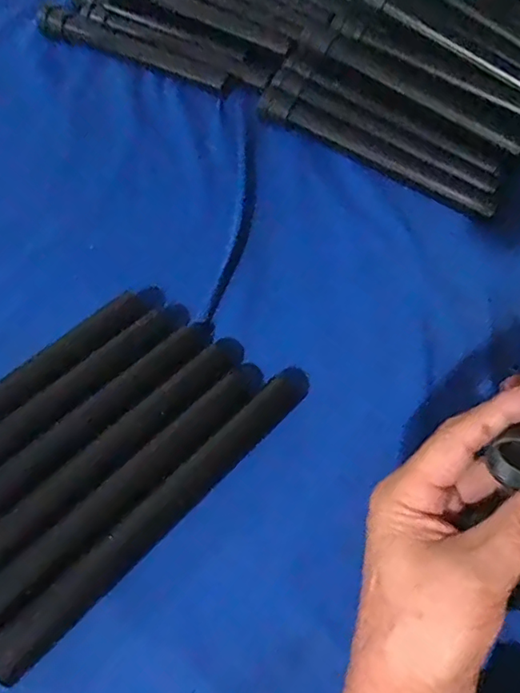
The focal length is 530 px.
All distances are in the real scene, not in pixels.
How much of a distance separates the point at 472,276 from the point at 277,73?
29.5 cm

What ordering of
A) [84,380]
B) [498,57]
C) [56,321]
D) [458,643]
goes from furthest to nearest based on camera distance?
1. [498,57]
2. [56,321]
3. [84,380]
4. [458,643]

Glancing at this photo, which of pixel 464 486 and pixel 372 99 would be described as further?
pixel 372 99

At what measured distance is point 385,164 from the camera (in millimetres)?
501

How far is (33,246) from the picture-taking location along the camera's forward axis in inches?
18.32

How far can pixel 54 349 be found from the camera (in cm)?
37.6

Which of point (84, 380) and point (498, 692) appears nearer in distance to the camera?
point (498, 692)

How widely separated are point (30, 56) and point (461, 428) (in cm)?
61.9

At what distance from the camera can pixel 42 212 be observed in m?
0.487

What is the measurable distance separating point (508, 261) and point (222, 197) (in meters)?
0.254

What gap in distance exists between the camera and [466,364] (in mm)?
384

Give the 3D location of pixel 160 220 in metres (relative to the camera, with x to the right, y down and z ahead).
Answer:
(-0.090, -0.115, 0.484)

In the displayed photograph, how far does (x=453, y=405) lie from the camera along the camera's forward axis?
35.9cm

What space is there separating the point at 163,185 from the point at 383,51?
0.856 ft

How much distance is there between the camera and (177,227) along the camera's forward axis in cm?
47.9

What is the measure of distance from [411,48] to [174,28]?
0.869 feet

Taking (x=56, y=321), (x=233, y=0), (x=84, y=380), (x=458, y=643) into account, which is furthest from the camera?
(x=233, y=0)

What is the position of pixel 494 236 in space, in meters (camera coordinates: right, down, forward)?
(0.201, -0.095, 0.460)

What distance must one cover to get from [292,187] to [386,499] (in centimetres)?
33.5

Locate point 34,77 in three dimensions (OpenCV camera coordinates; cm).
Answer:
(-24.7, -29.5, 58.7)

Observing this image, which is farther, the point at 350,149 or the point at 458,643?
the point at 350,149

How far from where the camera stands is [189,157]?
52.2 centimetres

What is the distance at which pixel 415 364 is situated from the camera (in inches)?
15.10
